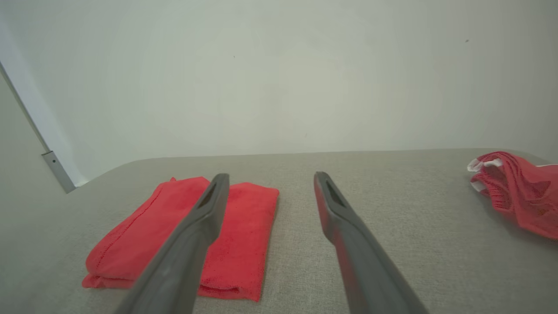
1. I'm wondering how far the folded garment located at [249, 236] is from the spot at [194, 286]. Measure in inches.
I'd say 6.9 in.
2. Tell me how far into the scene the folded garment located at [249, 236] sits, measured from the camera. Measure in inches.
Maybe 9.5 in.
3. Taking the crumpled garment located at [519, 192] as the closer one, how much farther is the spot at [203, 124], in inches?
It's 20.3 in farther away.
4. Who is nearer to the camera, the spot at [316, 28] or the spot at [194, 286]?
The nearer one is the spot at [194, 286].
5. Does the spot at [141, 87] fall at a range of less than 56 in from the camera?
Yes.
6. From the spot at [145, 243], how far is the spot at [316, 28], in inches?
I'd say 22.5 in.
